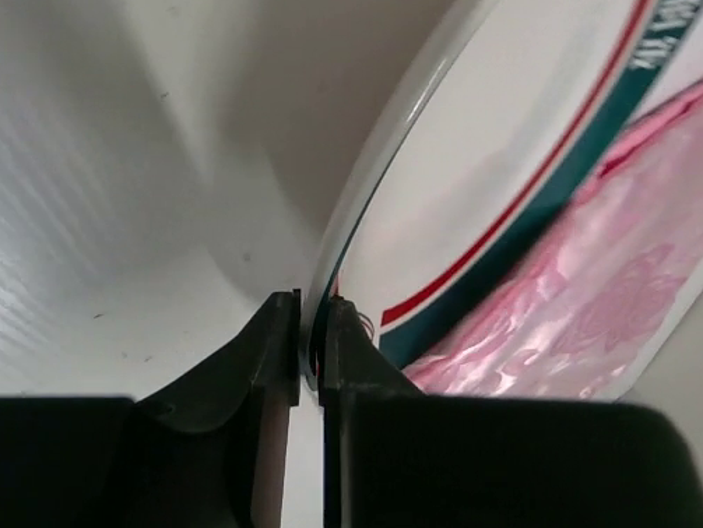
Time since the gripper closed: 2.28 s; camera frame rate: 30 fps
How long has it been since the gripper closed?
It has been 2.28 s since the gripper closed.
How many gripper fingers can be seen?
There are two gripper fingers.
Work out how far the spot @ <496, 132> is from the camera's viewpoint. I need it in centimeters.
21.1 centimeters
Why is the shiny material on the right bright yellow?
It's pink, not yellow.
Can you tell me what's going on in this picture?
A black gripper is at the rim of a curved white object with coloured bands, next to some shiny pink material on a pale surface.
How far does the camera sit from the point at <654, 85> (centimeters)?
26.1 centimeters
